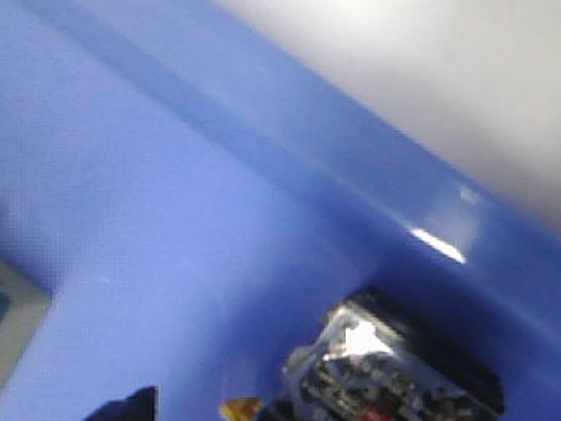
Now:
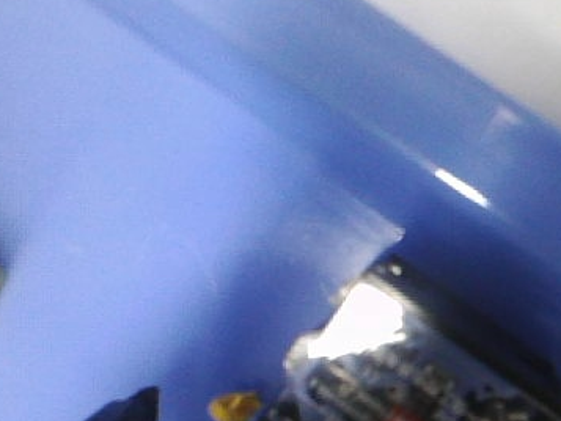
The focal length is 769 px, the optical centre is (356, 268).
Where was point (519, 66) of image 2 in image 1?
[473, 135]
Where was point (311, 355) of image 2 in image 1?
[303, 363]
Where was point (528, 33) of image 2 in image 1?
[481, 109]
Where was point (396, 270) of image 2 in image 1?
[371, 298]
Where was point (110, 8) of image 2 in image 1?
[145, 84]
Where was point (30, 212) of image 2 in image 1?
[73, 247]
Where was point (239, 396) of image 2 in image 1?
[244, 398]
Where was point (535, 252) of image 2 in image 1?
[476, 284]
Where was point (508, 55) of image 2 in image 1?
[464, 126]
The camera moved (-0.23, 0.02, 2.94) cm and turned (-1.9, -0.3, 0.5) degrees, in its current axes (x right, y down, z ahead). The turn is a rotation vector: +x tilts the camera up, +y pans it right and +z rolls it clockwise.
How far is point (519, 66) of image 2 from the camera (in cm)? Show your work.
In image 1: (473, 135)
Lens distortion: small
With the camera's turn undone = (473, 135) rotated by (1.9, 0.3, -0.5) degrees = (477, 107)
Disparity in x = 477 - 519 = -42 px
Pixels from centre = 477 - 356 = 121 px
Depth = (focal length * move right - pixels from centre * move ahead) / disparity = (769 * (-0.23) - 121 * 2.94) / (-42) = (-176.87 - 355.74) / (-42) = -532.61 / (-42) = 12.7 cm
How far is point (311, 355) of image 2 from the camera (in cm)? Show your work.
In image 1: (303, 363)
Lens distortion: small
With the camera's turn undone = (303, 363) rotated by (1.9, 0.3, -0.5) degrees = (308, 338)
Disparity in y = 338 - 355 = -17 px
Pixels from centre = 338 - 268 = 70 px
Depth = (focal length * move down - pixels from centre * move ahead) / disparity = (769 * 0.02 - 70 * 2.94) / (-17) = (15.38 - 205.8) / (-17) = -190.42 / (-17) = 11.2 cm
